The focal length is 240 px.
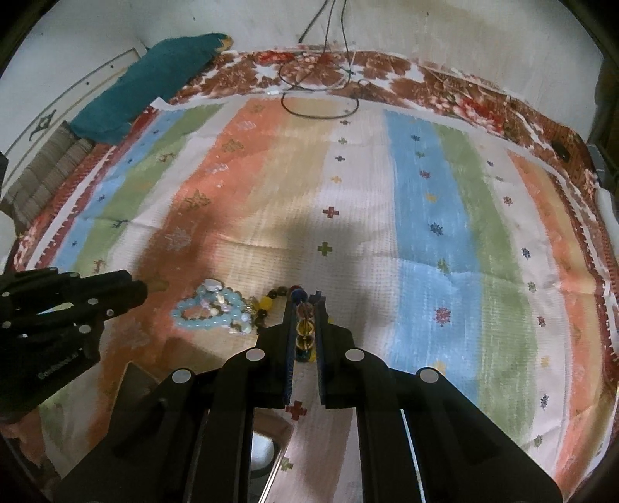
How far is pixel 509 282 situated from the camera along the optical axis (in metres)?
0.237

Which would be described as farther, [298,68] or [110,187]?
[298,68]

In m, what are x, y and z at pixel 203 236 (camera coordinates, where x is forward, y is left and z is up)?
(0.281, 0.133, 0.022)

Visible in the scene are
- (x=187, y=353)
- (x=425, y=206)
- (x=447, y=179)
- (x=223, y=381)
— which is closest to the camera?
(x=223, y=381)

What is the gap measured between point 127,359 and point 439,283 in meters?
0.361

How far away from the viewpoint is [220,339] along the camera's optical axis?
0.709 ft

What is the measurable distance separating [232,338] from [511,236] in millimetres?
416

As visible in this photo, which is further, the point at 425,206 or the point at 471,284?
the point at 425,206

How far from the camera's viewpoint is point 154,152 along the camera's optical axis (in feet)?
1.295

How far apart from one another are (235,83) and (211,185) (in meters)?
0.465

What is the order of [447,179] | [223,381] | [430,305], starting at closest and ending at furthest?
[223,381]
[430,305]
[447,179]

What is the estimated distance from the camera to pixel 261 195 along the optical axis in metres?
0.314

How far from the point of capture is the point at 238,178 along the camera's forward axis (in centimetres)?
33.3

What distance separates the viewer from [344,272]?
0.823 feet

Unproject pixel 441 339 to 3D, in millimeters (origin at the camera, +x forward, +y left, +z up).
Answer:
(208, -138, -90)

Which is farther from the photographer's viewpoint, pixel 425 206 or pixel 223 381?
pixel 425 206

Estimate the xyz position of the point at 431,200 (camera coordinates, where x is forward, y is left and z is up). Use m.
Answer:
(0.306, -0.177, 0.076)

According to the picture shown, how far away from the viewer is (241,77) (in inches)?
21.97

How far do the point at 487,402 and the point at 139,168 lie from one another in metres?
0.662

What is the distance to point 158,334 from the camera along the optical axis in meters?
0.210

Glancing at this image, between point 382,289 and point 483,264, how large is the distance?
0.154 meters

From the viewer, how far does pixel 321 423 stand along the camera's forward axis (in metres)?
0.174

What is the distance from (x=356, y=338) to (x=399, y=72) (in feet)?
2.436
